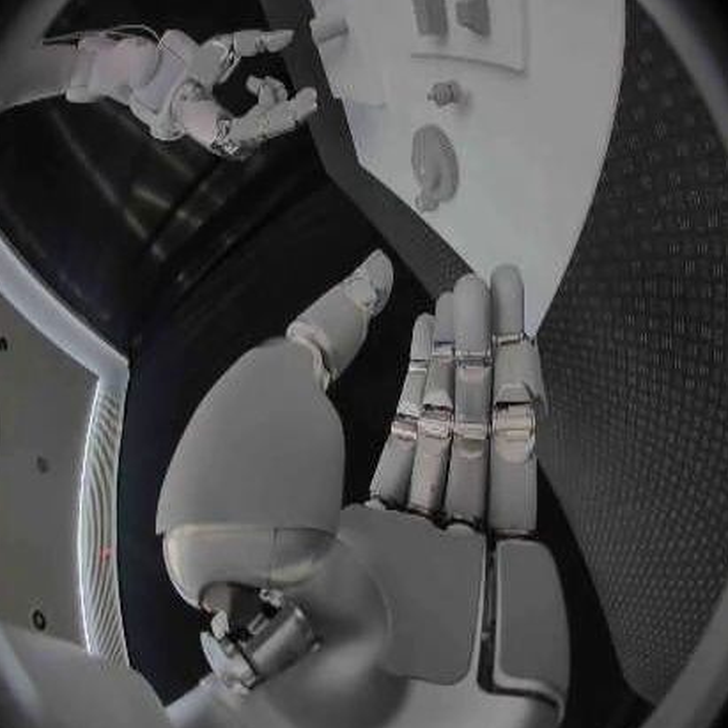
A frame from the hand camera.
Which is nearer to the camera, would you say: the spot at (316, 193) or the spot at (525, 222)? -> the spot at (525, 222)
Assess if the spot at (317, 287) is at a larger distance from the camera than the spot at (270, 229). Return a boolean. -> false
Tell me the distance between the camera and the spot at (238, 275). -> 4 feet
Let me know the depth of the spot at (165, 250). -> 4 feet
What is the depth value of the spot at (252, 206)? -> 4 feet
